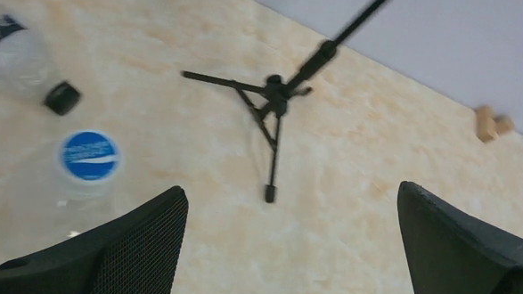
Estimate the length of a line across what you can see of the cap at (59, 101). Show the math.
Actual span ≈ 2.7 cm
Edges: (52, 110), (72, 87)
Span in pixels = √((72 - 52)² + (110 - 87)²) = 30 px
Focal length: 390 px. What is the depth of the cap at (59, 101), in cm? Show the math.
Depth = focal length · actual span / span in pixels = 390 · 2.7 / 30 = 35.1 cm
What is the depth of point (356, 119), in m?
0.616
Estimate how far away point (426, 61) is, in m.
0.710
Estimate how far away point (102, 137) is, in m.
0.188
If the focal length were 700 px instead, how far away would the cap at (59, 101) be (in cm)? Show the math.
Depth = focal length · actual span / span in pixels = 700 · 2.7 / 30 = 63.0 cm
